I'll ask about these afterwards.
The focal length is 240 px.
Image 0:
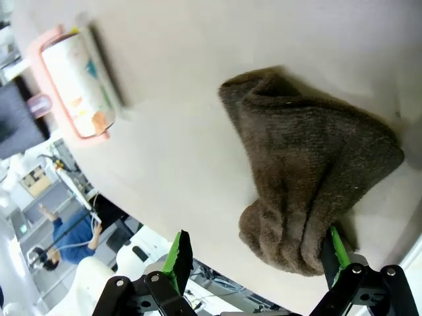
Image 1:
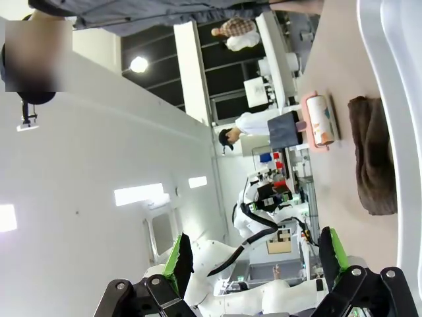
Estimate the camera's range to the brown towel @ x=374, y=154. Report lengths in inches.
10.4

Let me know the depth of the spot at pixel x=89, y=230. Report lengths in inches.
74.1

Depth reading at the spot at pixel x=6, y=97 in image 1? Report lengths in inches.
48.1

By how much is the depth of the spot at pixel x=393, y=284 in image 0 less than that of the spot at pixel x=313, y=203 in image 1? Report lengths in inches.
80.0

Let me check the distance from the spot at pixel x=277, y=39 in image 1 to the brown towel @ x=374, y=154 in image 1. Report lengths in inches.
68.6

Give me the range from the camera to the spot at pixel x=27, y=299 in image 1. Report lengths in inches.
43.4

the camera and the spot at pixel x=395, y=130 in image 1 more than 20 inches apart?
No

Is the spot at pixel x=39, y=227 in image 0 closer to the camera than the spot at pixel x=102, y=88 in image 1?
No

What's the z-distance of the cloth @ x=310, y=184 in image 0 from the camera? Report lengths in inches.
4.7

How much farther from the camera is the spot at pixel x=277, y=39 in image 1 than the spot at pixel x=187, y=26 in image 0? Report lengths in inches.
60.3

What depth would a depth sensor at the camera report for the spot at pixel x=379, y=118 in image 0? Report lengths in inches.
3.8

